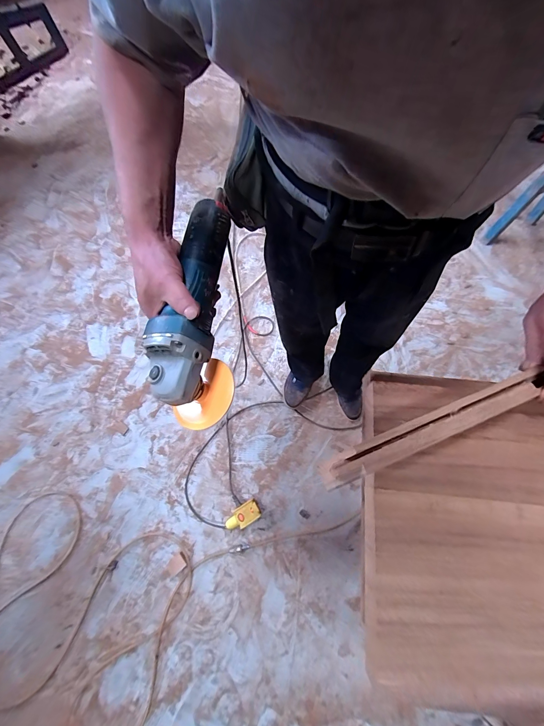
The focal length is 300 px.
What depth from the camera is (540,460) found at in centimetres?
32.6

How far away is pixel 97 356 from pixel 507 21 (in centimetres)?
143.4

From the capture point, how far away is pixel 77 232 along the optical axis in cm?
152.4

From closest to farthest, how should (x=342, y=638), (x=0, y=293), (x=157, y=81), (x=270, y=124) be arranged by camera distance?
(x=270, y=124) < (x=157, y=81) < (x=342, y=638) < (x=0, y=293)

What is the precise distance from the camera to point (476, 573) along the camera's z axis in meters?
0.30

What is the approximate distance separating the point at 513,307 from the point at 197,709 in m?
1.80

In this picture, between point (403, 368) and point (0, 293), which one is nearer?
point (403, 368)

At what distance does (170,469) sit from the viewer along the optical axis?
111.1 centimetres

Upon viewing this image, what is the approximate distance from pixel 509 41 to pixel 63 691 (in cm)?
154.7

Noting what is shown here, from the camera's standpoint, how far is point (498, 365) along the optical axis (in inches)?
46.21

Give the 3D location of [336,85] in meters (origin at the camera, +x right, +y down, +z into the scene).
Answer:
(0.041, -0.175, 0.187)

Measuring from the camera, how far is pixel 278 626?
937mm

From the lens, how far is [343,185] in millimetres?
282

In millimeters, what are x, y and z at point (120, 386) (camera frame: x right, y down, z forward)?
(-628, 98, 1224)

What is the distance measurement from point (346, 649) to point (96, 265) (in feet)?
6.01

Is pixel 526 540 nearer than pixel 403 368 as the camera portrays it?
Yes

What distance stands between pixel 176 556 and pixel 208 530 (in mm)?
129

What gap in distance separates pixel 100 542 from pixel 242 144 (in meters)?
1.25

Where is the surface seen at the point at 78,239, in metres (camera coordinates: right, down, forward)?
(-0.989, -0.629, 1.508)

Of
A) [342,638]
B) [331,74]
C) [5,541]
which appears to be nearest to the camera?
[331,74]

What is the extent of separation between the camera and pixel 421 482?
0.33m

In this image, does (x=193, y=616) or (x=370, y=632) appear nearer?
(x=370, y=632)

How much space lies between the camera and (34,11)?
1.36 m
